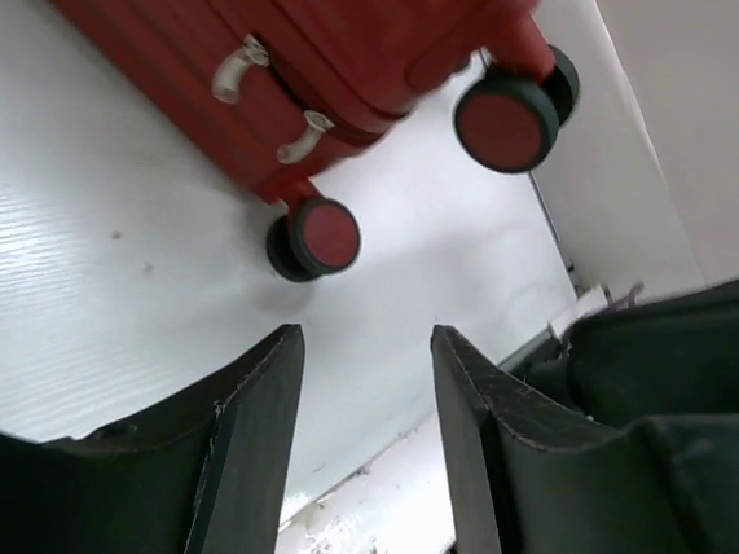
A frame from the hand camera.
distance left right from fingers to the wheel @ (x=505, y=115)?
Right 0.066 m
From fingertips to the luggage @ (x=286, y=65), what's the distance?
0.171 m
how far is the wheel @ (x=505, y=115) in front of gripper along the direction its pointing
0.140 m
